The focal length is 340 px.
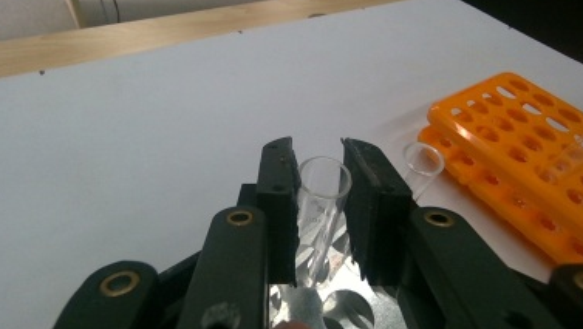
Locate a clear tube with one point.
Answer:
[320,209]

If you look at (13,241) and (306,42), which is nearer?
(13,241)

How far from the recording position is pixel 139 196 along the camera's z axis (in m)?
0.22

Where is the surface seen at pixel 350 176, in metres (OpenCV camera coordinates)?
(0.017, 0.003, 0.096)

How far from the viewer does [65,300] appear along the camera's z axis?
0.17 metres

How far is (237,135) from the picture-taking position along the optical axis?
0.28 m

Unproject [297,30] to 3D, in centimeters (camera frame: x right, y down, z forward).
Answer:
(0.7, -16.5, 41.0)

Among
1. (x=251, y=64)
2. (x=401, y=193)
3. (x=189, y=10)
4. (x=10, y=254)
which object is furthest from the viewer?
(x=189, y=10)

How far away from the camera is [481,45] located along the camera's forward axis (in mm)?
454

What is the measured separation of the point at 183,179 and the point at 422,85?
0.27 meters

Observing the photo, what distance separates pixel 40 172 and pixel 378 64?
0.33 metres

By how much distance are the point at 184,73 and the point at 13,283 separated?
214mm

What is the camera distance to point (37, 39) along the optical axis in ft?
1.17

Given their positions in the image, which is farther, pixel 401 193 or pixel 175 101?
pixel 175 101

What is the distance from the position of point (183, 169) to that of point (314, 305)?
0.566ft

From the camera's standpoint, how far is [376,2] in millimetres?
548

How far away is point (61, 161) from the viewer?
0.757 ft

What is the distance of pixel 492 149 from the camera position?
233 mm
